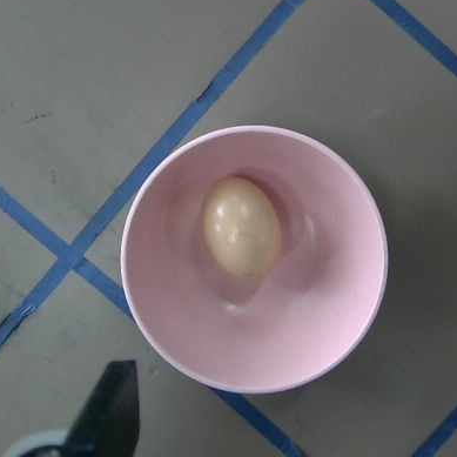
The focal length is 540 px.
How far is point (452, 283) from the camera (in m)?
0.33
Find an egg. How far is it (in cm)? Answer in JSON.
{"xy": [240, 219], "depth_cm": 30.0}
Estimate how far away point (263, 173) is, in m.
0.31
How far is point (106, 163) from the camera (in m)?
0.33
